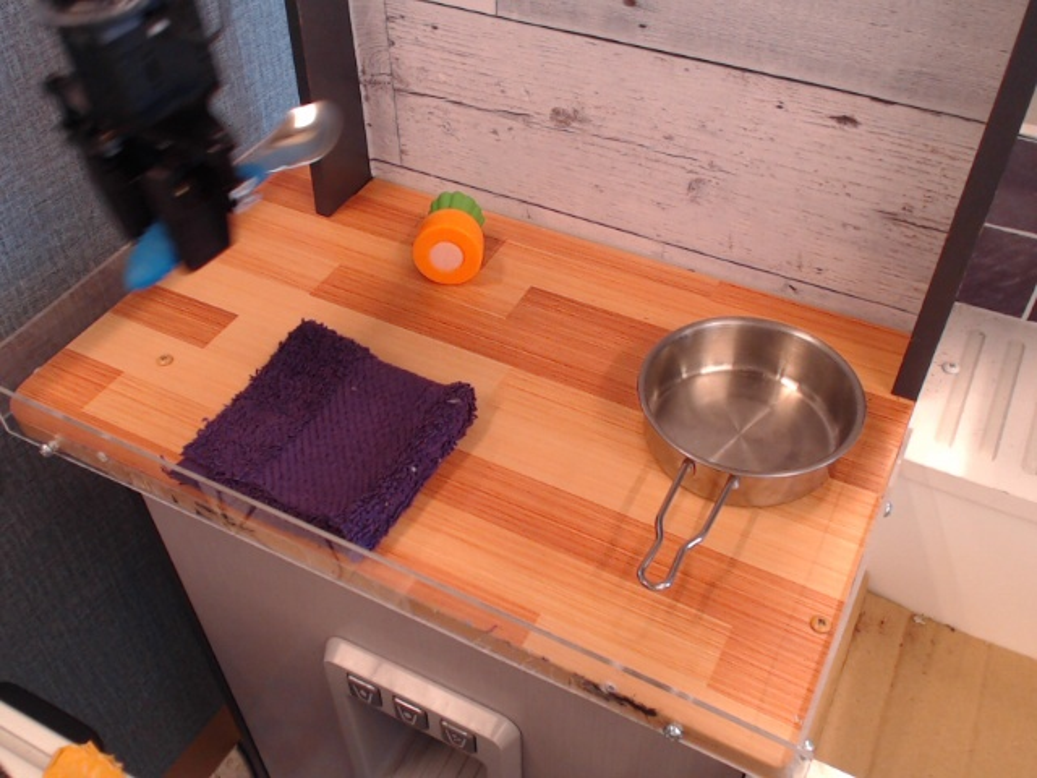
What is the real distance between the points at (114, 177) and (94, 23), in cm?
8.0
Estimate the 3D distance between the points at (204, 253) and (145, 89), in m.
0.07
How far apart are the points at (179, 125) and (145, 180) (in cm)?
5.6
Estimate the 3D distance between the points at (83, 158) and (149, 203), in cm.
3.4
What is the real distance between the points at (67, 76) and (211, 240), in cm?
8.7
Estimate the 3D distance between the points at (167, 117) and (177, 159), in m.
0.02
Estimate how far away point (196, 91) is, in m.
0.39
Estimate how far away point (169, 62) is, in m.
0.37
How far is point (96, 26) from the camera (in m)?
0.34
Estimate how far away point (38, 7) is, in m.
0.35
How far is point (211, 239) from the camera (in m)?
0.42
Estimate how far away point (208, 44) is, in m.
0.39
